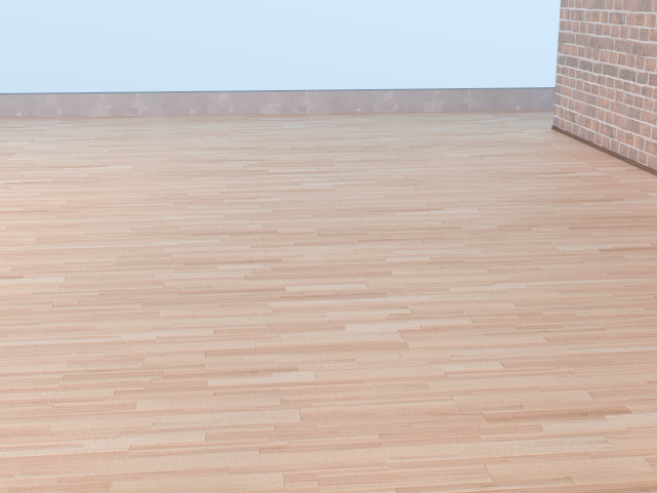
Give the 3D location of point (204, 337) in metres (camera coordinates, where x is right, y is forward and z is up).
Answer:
(-0.28, 2.06, -0.21)

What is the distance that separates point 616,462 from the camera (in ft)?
4.91

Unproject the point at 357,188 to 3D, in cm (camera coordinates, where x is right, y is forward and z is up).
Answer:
(11, 362, 23)

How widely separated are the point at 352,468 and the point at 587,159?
3.06m

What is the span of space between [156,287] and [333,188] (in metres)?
1.34

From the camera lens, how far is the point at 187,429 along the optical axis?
1630 mm

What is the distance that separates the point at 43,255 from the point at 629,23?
9.13ft

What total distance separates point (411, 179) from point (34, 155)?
1848 millimetres

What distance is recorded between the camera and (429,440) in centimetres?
158

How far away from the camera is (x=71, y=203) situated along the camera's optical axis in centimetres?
338

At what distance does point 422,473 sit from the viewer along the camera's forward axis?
58.0 inches

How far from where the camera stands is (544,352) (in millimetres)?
1962

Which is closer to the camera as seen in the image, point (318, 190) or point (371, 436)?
point (371, 436)

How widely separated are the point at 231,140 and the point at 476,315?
2.81 m

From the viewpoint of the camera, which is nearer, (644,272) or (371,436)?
(371,436)

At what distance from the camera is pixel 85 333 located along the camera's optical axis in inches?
82.5

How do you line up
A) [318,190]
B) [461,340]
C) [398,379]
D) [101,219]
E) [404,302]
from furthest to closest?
1. [318,190]
2. [101,219]
3. [404,302]
4. [461,340]
5. [398,379]

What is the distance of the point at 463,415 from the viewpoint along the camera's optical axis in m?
1.67

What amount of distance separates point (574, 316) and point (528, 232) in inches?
31.4

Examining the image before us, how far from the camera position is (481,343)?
2.01 meters

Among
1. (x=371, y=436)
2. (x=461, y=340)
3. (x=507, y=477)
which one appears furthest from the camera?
(x=461, y=340)

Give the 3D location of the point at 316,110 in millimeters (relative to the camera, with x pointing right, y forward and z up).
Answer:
(-77, 5818, 868)
